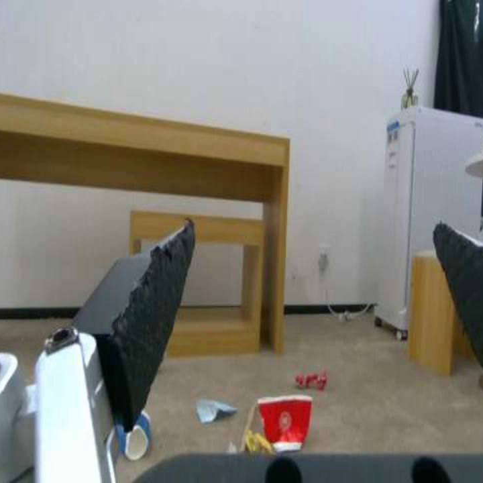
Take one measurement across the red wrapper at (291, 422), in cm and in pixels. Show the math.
Physical size ≈ 13.3 cm
Edge pixels: (264, 425), (309, 421)
Size in the image = √((309 − 264)² + (425 − 421)²) = 45 px
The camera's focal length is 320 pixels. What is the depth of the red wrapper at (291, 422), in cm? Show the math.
Depth = focal length × physical size / size in the image = 320 × 13.3 / 45 = 94.6 cm
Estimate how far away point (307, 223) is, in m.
2.283
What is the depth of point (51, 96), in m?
1.800
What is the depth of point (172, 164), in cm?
167.3
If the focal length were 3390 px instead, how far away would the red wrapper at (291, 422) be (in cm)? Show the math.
Depth = focal length × physical size / size in the image = 3390 × 13.3 / 45 = 1001.9 cm
